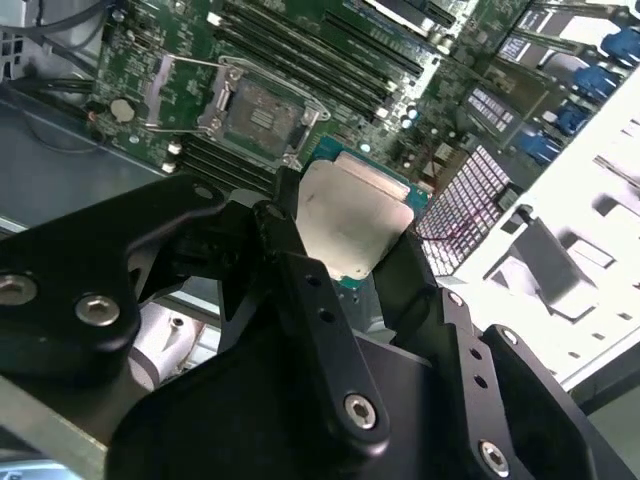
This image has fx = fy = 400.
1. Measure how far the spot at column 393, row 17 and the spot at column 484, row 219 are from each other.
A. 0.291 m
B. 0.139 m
B
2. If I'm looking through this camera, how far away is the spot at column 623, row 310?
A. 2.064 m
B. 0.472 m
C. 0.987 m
B
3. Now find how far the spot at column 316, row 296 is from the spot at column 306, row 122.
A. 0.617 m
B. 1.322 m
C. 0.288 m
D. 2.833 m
C
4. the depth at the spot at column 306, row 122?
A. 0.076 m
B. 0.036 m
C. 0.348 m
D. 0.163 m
C
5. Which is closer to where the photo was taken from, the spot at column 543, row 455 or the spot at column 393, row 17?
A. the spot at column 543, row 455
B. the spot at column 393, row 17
A
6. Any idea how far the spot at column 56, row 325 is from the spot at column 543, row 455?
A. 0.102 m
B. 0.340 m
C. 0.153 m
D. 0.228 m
A
